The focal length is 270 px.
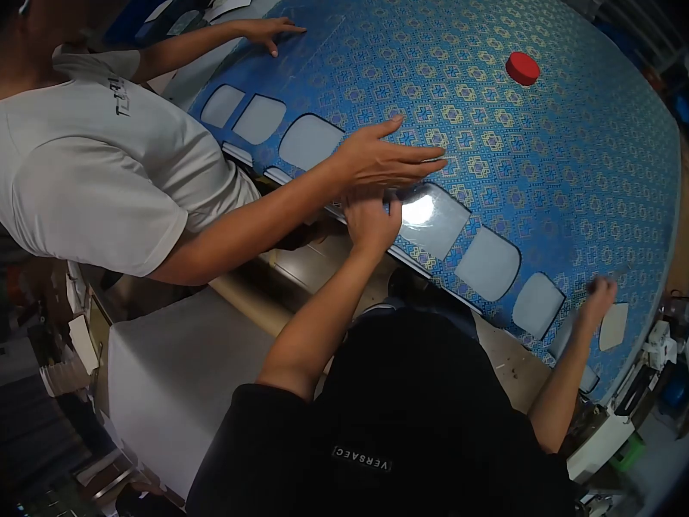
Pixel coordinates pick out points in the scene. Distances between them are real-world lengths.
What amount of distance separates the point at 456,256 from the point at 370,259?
177mm

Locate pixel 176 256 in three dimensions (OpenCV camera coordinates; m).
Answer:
(-0.215, -0.002, 0.292)

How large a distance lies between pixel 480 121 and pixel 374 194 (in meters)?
0.295

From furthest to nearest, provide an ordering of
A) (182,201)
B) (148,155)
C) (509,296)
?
1. (509,296)
2. (182,201)
3. (148,155)

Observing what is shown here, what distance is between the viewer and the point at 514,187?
1.491 ft

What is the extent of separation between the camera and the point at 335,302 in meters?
0.408

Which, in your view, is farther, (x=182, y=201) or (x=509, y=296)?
(x=509, y=296)

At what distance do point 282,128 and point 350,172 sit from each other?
28.4cm

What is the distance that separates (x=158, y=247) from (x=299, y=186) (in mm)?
205

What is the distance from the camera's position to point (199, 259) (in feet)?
1.012

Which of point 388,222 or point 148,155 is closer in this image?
point 148,155

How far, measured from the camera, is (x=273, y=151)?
1.794 feet

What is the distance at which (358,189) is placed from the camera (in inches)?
19.10

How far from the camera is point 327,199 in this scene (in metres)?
0.373

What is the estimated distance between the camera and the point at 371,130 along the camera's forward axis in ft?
1.170

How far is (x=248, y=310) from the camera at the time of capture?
1415 millimetres

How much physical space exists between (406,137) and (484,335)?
1.278 m

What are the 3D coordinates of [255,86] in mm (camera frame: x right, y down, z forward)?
(-226, -443, 549)

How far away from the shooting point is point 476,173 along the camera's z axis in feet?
1.547

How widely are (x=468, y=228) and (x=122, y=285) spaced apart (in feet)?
6.610

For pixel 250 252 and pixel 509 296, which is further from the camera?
pixel 509 296

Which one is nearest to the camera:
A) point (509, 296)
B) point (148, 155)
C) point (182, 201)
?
point (148, 155)

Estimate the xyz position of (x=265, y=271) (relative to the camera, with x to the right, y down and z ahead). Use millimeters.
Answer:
(-461, 78, 1511)
